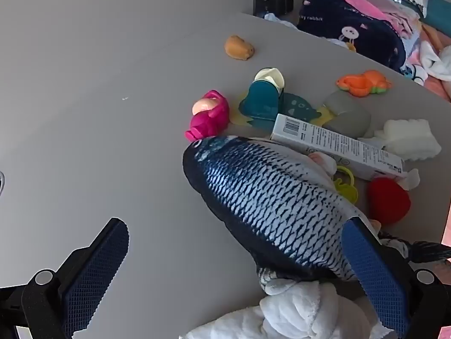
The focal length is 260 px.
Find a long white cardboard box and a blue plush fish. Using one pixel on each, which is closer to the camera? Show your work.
Long white cardboard box: pixel (338, 142), depth ≈ 23.6 cm
Blue plush fish: pixel (269, 206), depth ≈ 17.3 cm
Compare the depths: 17.3 < 23.6
Closer to the camera: blue plush fish
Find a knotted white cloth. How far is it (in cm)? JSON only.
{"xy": [299, 330], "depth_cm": 13.4}
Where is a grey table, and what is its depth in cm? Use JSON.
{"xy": [65, 121], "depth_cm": 31.8}
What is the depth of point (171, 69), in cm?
38.2
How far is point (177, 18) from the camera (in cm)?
41.8
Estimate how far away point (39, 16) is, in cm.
23.5
